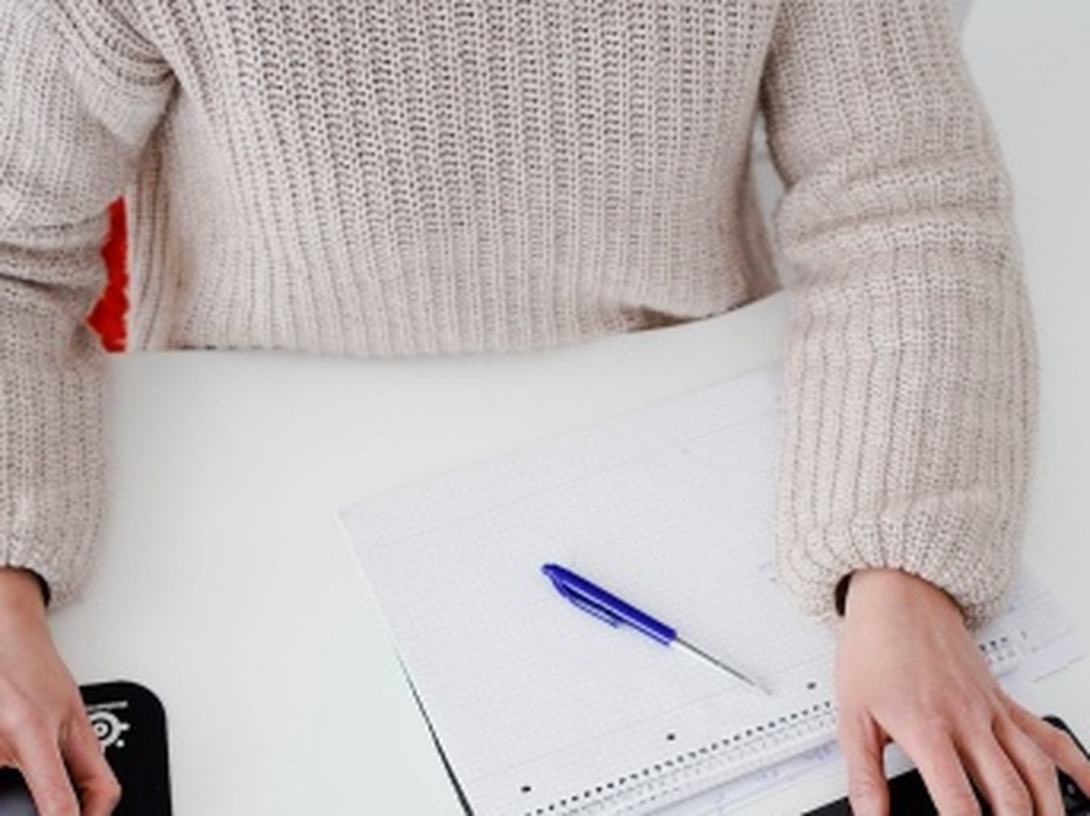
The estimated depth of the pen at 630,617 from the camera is 164.9 cm.
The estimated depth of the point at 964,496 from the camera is 168.4 cm.
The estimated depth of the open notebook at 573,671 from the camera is 163.9 cm.
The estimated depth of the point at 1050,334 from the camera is 182.7 cm.
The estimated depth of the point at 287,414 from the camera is 175.4 cm.
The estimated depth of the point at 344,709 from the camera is 163.6 cm.
